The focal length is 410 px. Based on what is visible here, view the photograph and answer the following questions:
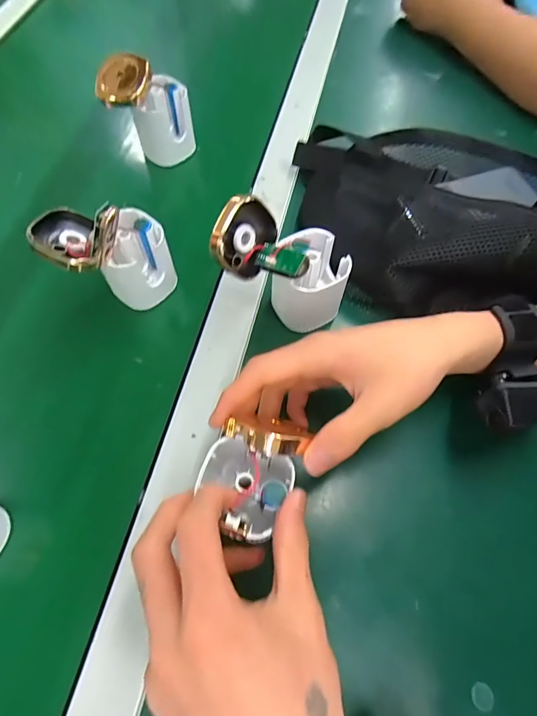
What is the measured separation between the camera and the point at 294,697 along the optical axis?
0.541 ft

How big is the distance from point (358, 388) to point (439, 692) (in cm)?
19.2

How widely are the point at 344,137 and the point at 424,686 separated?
1.527 ft

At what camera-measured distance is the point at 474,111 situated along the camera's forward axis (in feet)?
1.578

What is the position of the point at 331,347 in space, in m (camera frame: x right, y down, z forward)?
(0.038, -0.007, 0.247)

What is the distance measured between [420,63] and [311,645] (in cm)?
65.1

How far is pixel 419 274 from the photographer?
332mm

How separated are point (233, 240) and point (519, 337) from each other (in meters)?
0.205

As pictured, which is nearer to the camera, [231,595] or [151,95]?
[231,595]

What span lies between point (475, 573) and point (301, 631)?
0.172m

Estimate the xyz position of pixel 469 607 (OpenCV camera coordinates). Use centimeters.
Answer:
(13.8, 17.1, 27.9)

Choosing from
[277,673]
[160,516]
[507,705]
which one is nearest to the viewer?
[277,673]

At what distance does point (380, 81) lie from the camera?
52.0cm

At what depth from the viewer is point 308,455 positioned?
233 millimetres

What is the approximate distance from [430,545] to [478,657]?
2.71 inches

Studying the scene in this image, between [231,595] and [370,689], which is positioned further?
[370,689]

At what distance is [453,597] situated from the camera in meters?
0.283

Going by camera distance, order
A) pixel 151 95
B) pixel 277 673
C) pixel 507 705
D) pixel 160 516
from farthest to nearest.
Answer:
pixel 151 95 → pixel 507 705 → pixel 160 516 → pixel 277 673

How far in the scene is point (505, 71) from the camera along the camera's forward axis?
1.727 ft

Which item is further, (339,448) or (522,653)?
(522,653)

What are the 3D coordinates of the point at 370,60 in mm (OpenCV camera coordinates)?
(134, -391, 534)

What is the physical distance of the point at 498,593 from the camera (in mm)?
282

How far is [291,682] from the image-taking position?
0.548 ft
